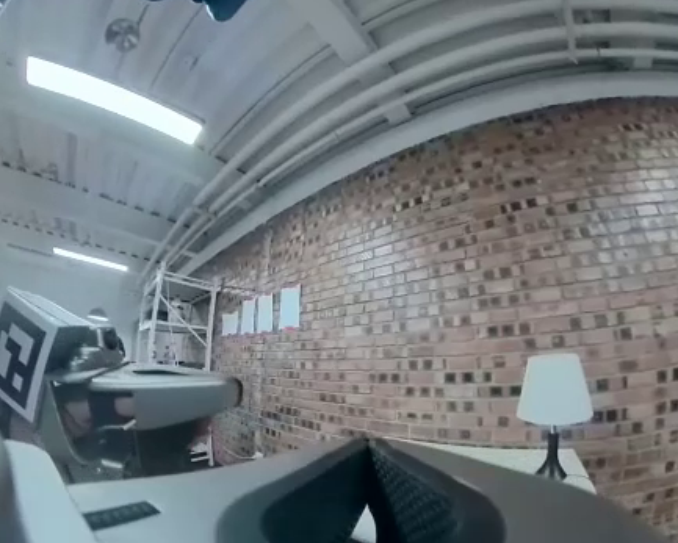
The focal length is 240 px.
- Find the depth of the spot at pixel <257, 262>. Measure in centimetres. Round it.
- around 196 centimetres
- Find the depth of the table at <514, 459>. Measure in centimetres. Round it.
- around 49 centimetres
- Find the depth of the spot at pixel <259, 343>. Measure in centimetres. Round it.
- around 166 centimetres
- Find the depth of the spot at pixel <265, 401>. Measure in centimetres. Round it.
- around 147 centimetres
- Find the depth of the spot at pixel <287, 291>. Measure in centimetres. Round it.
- around 160 centimetres
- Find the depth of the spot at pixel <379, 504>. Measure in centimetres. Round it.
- around 7 centimetres
